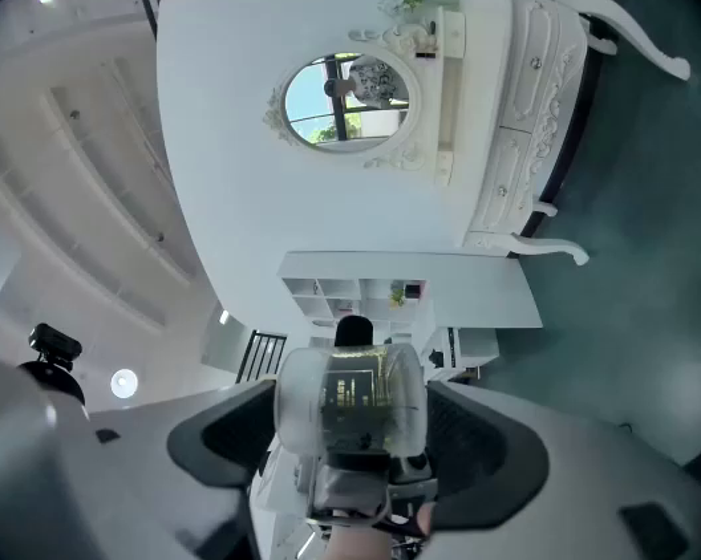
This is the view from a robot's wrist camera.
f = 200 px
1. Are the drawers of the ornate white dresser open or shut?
The drawers are shut.
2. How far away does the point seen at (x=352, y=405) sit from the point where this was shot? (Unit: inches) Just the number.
3.5
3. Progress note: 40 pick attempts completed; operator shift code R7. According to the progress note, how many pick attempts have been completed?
40 pick attempts
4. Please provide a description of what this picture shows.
The picture is a sideways wide-angle view of a bright room with a dark green floor, an ornate white dresser with an oval mirror, white shelving, and a gripper with black fingers beside a translucent rounded object in the foreground.
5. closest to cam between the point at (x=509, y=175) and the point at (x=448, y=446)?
point at (x=448, y=446)
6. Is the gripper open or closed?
The gripper is closed around a translucent object.
